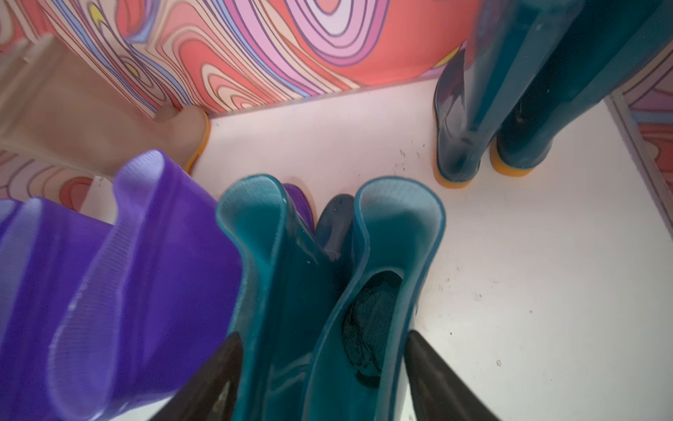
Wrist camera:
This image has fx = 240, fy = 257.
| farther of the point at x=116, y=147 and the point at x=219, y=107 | point at x=219, y=107 |
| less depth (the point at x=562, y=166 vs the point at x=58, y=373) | point at x=58, y=373 |
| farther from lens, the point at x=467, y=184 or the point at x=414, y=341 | point at x=467, y=184 |
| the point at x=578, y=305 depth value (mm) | 289 |
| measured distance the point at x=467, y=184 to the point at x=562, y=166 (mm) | 131 |
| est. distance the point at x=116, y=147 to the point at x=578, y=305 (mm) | 714 |
